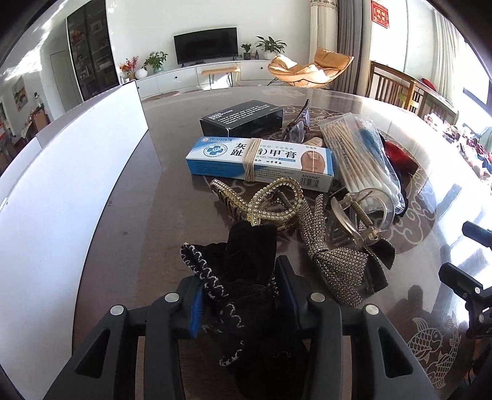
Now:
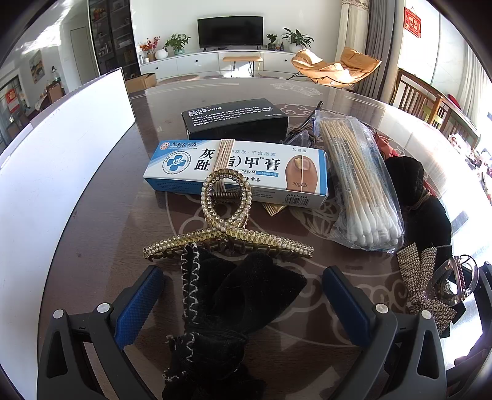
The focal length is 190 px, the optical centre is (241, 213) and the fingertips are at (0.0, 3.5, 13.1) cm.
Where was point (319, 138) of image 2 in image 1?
[310, 128]
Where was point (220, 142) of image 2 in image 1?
[250, 140]
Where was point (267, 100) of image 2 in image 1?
[262, 102]
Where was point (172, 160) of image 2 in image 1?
[212, 148]
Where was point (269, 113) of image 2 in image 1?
[272, 108]
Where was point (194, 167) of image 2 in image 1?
[230, 153]
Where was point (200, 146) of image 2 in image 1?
[234, 141]
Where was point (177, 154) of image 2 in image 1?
[216, 145]
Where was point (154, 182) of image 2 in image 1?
[195, 164]
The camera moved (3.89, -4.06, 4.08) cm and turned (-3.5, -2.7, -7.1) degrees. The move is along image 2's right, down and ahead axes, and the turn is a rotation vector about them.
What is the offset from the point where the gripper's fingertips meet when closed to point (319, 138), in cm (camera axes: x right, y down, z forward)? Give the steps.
Same point in image 1: (310, 128)
Lens distortion: too large to triangulate
Estimated depth ≈ 15.4 cm
Right of the camera ≈ 7.1 cm
Down from the camera ≈ -6.9 cm
Offset = (right, down, depth) − fingertips = (7.1, -6.9, 15.4) − (0.0, 3.5, 13.1) = (7.1, -10.4, 2.3) cm
Between the fingers? no
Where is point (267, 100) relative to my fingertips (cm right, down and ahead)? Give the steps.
Same point in image 1: (262, 102)
Lens distortion: too large to triangulate
Estimated depth ≈ 19.8 cm
Right of the camera ≈ 3.1 cm
Down from the camera ≈ -13.5 cm
Offset = (right, down, depth) − fingertips = (3.1, -13.5, 19.8) − (0.0, 3.5, 13.1) = (3.1, -17.0, 6.7) cm
Between the fingers? no
